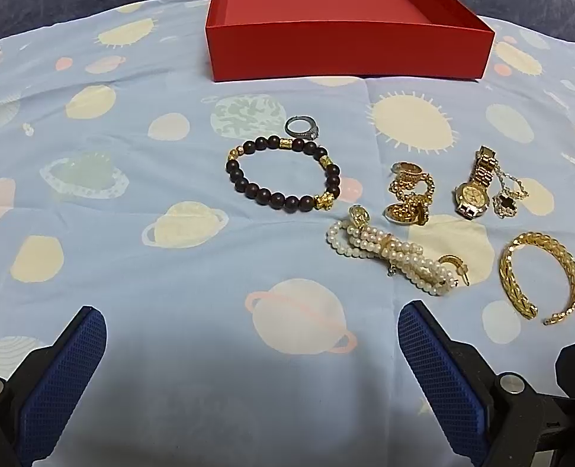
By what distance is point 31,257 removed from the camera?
0.564 ft

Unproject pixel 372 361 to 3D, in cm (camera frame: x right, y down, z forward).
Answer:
(3.7, 5.6, 15.1)

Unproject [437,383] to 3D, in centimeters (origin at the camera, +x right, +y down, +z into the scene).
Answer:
(4.0, 4.0, 8.7)

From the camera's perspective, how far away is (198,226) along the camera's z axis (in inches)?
7.44

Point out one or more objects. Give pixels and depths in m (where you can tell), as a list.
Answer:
- dark beaded bracelet (282, 177)
- bench (16, 225): 0.184 m

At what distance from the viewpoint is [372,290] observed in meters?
0.171

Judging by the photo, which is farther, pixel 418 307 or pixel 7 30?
pixel 7 30

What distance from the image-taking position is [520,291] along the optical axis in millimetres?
166

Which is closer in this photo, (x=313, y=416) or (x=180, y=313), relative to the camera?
(x=313, y=416)

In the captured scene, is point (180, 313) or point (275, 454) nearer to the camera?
point (275, 454)

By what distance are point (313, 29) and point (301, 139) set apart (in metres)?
0.091

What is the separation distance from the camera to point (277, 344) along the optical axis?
15.5cm

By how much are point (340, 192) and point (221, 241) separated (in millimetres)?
72

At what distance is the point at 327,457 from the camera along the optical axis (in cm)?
12.7

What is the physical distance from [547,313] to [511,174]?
10.3cm

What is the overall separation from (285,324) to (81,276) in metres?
0.107

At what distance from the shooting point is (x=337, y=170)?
8.31 inches

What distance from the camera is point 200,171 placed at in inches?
8.35
